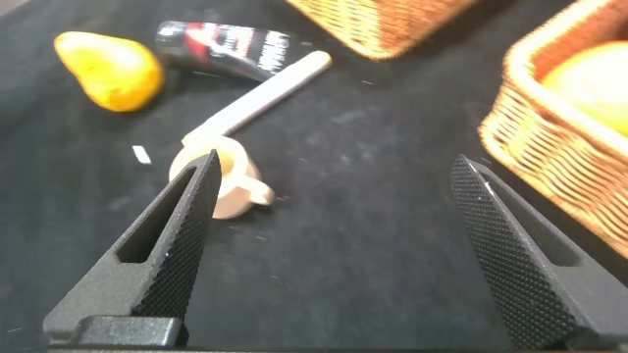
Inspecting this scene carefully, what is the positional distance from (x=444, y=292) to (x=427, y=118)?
0.134 m

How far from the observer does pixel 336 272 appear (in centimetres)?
21.3

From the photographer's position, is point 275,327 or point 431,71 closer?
point 275,327

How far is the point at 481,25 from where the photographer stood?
0.291 meters

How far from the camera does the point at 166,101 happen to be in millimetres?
337

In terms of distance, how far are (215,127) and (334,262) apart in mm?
162

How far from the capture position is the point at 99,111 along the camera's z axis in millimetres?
352

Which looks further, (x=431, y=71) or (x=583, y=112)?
(x=431, y=71)

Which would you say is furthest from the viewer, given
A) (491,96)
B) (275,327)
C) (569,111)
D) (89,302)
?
(491,96)

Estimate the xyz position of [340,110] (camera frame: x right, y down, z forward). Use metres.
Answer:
(0.024, -0.061, 0.279)

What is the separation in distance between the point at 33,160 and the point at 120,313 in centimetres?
37.7

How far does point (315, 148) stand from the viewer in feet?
0.869

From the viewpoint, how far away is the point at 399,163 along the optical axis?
0.241 meters

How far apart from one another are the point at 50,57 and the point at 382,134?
0.475 metres

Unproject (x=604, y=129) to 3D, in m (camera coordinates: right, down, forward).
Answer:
(0.137, -0.023, 0.148)

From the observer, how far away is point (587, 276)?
75 mm

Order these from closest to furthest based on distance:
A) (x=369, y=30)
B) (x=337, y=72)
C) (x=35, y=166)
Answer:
(x=369, y=30) < (x=337, y=72) < (x=35, y=166)

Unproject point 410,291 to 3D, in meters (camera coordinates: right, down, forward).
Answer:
(0.061, 0.069, 0.197)

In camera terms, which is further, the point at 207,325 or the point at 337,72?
the point at 337,72

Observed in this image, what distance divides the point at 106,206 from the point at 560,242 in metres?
0.320

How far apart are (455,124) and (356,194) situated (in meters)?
0.096

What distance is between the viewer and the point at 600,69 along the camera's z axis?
16.0 cm

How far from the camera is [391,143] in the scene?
0.824ft
